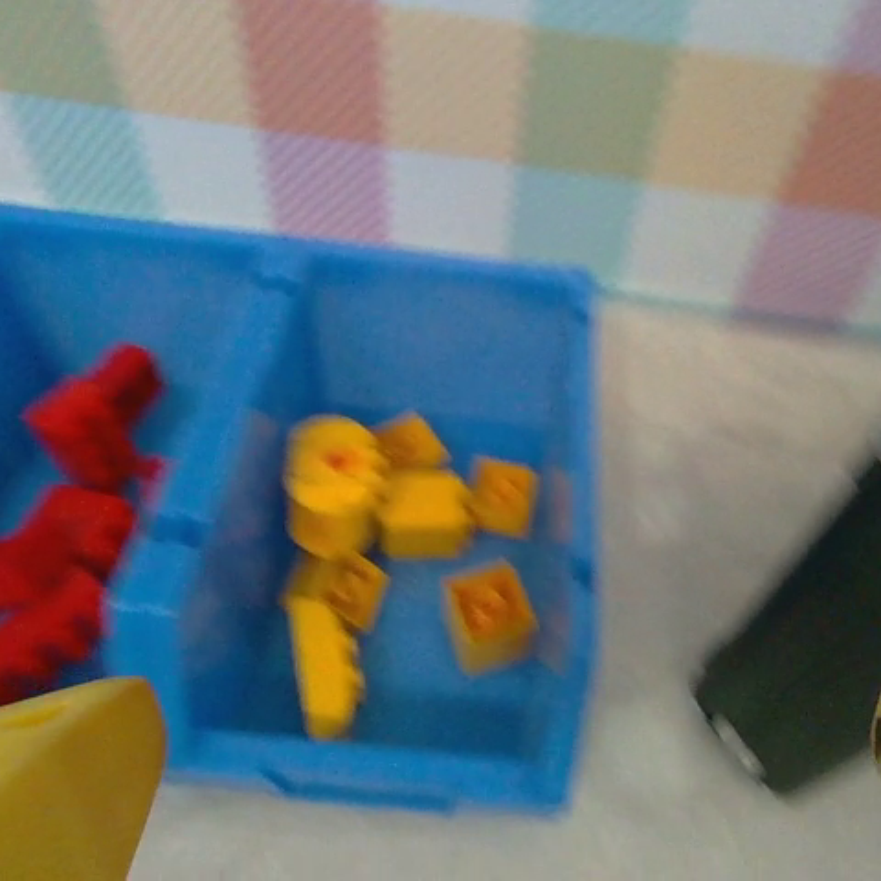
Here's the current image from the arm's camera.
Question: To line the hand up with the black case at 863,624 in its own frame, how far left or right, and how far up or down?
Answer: right: 10.6 cm, then down: 7.2 cm

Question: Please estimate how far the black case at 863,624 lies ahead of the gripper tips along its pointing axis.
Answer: 10.2 cm

